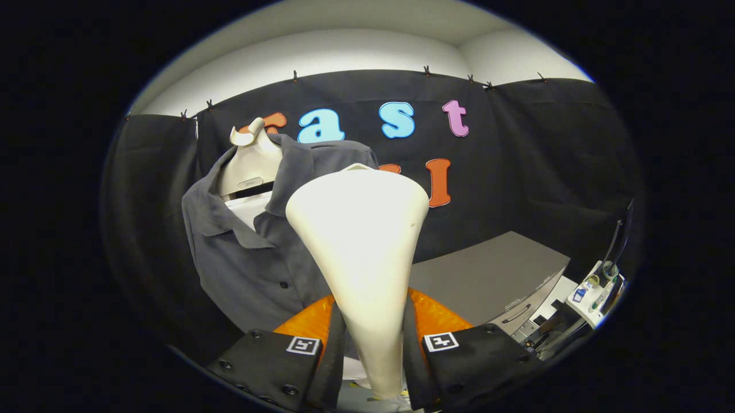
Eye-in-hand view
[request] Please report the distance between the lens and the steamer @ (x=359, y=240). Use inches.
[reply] 4.1
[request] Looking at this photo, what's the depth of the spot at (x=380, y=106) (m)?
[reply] 0.917
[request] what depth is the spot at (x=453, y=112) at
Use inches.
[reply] 39.3
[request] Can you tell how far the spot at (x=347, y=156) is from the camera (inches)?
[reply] 11.7
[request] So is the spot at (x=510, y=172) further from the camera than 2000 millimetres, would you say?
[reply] nope
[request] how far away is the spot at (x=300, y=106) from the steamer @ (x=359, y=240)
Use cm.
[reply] 109.0
